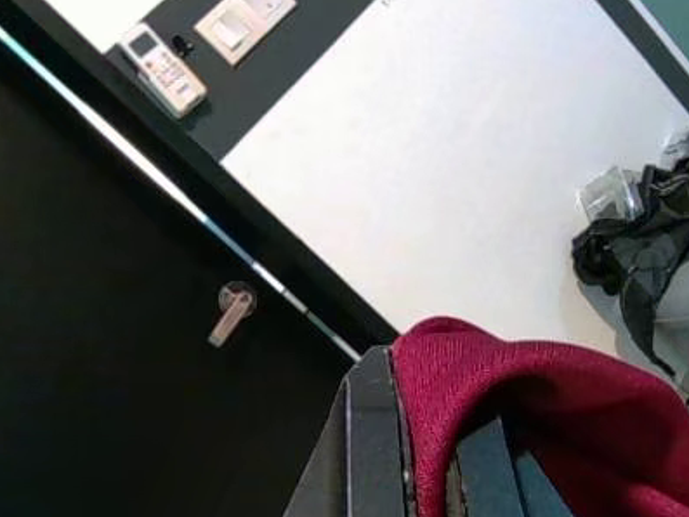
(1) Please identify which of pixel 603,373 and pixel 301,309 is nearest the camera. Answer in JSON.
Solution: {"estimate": "pixel 603,373"}
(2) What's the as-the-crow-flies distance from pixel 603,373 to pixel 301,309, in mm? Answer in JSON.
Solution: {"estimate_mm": 1165}
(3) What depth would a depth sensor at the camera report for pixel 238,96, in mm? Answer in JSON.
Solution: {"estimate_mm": 1065}
